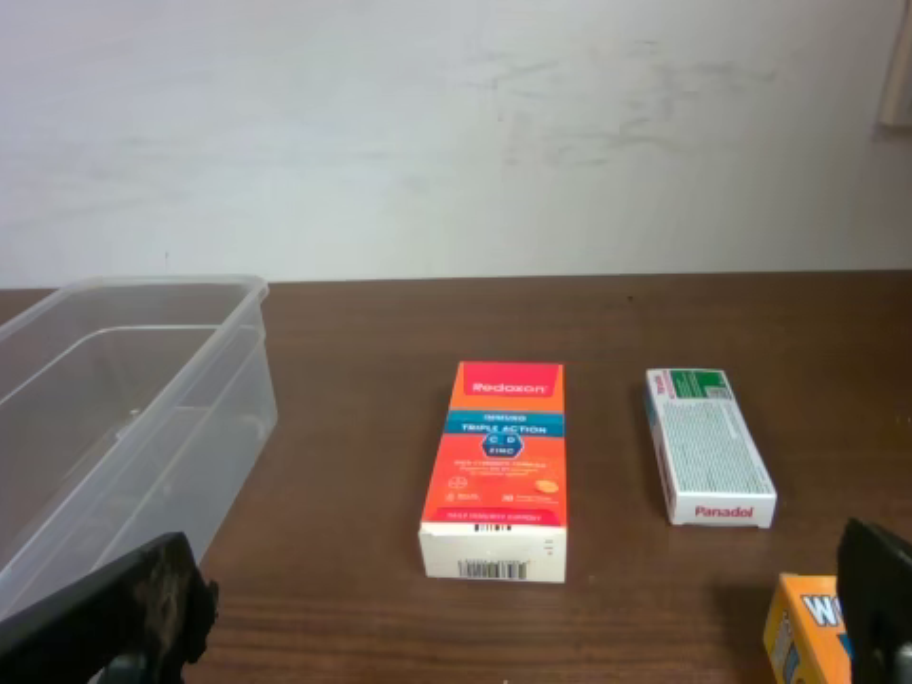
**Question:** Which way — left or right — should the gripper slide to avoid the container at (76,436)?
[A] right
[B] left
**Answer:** [A]

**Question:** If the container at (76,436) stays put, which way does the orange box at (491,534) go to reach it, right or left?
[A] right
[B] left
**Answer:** [B]

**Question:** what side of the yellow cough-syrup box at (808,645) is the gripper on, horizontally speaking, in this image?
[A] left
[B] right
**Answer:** [A]

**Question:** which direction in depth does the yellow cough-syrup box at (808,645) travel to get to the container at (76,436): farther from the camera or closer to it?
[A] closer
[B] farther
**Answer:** [B]

